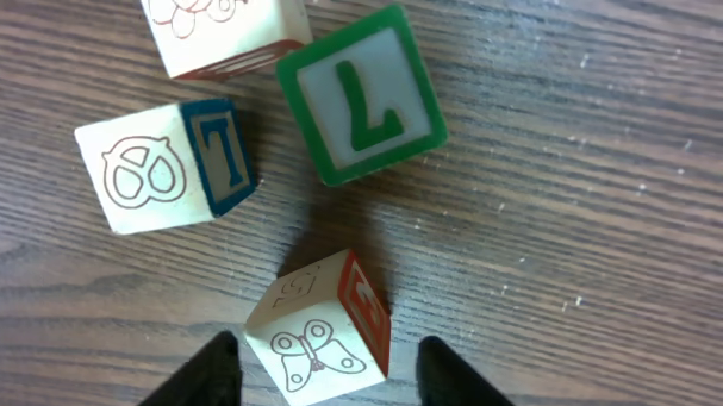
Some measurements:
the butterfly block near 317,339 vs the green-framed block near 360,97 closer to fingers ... the butterfly block
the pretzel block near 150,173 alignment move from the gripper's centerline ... 4.6 centimetres to the left, then 4.1 centimetres up
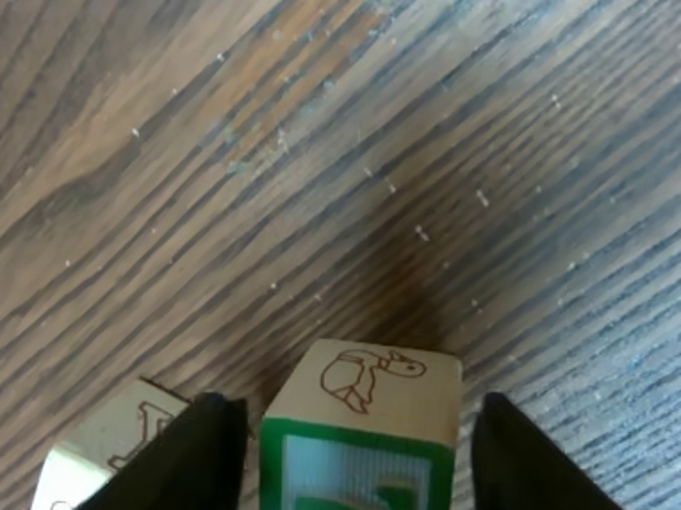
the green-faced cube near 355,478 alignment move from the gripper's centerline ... 0.3 centimetres to the right, then 0.1 centimetres down
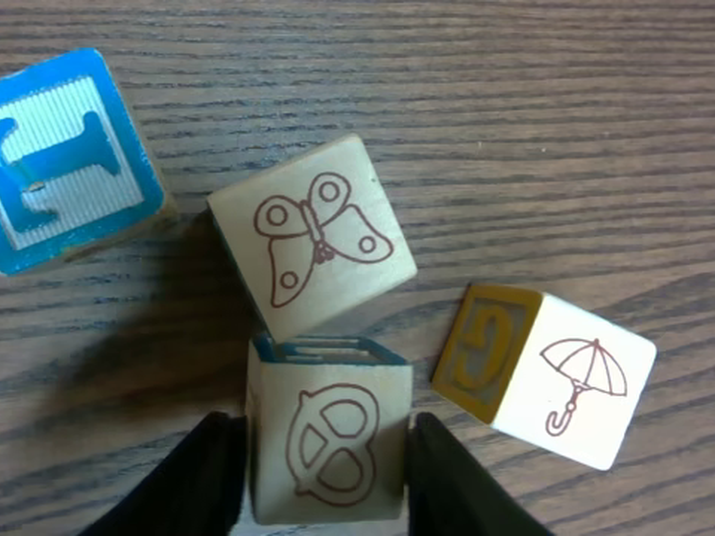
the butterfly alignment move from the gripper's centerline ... 0.1 centimetres to the right, then 3.8 centimetres up
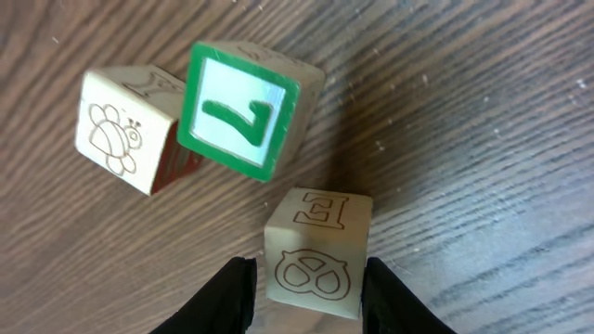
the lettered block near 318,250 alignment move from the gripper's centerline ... 0.7 centimetres to the right, then 1.1 centimetres up
